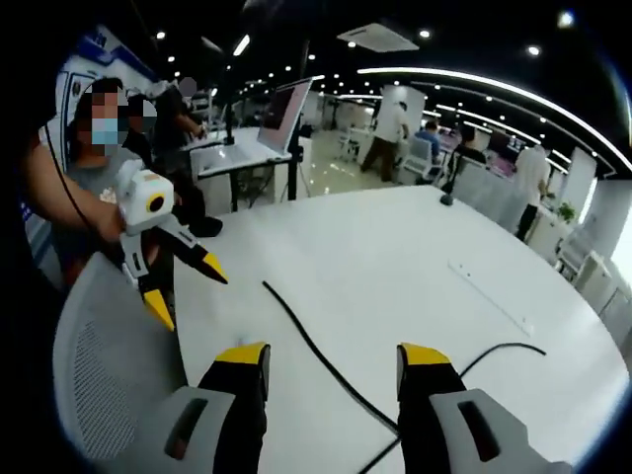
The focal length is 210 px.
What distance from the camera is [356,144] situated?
3998mm

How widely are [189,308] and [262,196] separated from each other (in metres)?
2.17

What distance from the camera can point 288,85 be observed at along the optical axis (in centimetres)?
54.7

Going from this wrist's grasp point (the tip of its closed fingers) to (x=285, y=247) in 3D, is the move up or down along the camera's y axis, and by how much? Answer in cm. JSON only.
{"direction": "up", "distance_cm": 5.8}

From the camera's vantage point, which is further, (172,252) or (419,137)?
(419,137)

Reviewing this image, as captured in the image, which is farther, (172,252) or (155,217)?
(172,252)

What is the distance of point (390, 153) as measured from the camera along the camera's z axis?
10.567ft

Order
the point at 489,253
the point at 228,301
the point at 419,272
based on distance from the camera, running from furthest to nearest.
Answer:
the point at 489,253 → the point at 419,272 → the point at 228,301

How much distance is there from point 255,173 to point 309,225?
2132 mm

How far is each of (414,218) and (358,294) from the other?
16.28 inches

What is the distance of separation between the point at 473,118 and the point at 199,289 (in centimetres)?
623.7

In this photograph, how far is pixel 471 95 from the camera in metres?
3.28

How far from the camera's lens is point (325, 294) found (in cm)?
35.5

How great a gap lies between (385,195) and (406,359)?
0.79 metres

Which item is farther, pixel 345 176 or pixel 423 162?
pixel 345 176

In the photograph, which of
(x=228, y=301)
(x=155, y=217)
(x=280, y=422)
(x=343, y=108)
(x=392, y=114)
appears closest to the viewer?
(x=280, y=422)

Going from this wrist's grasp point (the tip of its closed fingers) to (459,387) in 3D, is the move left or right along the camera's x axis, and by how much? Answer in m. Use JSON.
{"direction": "right", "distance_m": 0.049}

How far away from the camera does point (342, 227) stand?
54.9 cm

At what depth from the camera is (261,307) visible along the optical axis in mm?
316

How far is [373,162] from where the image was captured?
356.0 cm

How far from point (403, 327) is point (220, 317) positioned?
29.5cm

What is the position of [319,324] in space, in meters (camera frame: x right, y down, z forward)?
(-0.009, 0.121, 0.305)

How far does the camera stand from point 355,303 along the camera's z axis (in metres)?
0.34

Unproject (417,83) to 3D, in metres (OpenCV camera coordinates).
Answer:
(2.371, -4.207, 3.800)

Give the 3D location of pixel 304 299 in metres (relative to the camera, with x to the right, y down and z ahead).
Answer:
(-0.035, 0.091, 0.342)

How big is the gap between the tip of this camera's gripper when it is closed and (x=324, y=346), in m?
0.17

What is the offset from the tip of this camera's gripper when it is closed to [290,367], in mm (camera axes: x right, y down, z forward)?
(-50, 100, 115)
